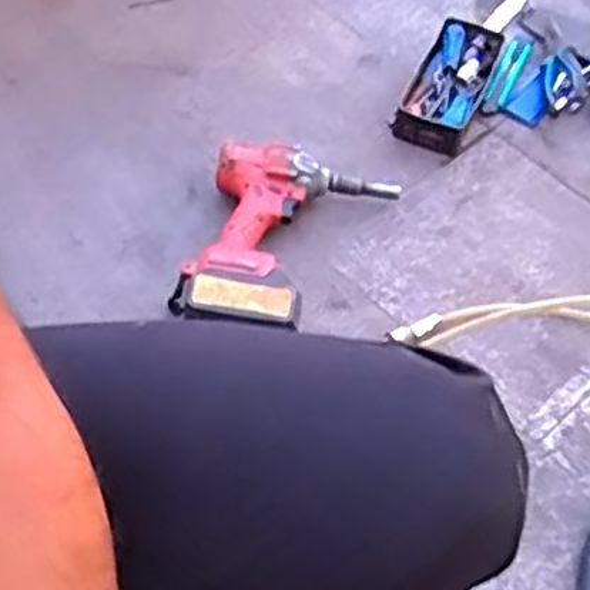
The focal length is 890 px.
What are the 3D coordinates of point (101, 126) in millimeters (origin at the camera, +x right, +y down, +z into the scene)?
(-240, -210, 1092)

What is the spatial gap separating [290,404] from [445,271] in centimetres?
56.6

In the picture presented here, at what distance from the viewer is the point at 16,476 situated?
34.8 cm

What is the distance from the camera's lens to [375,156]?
42.81 inches

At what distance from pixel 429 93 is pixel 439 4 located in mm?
178

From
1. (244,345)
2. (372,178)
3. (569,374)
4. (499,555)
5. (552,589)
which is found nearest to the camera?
(499,555)

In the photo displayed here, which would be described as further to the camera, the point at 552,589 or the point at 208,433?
the point at 552,589

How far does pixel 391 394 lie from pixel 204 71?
0.799 metres

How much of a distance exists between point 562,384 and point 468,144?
0.334 meters

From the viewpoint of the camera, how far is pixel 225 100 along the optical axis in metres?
1.124

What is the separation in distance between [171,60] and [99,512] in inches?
35.01

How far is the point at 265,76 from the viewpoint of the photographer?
1151 millimetres

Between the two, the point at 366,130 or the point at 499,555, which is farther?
the point at 366,130

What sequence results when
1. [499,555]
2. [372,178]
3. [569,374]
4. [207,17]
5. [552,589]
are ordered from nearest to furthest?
1. [499,555]
2. [552,589]
3. [569,374]
4. [372,178]
5. [207,17]

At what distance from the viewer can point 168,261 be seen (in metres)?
0.975

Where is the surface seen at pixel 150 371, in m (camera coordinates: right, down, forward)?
(-0.077, 0.040, 0.470)

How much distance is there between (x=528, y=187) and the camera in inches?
42.26

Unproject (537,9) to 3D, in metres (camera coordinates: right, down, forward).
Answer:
(0.339, -0.400, 1.263)

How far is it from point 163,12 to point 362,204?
432 mm

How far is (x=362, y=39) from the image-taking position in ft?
3.894

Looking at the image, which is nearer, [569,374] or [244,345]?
[244,345]

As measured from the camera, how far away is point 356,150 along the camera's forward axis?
1.088 m

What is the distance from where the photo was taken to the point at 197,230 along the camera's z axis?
1003mm
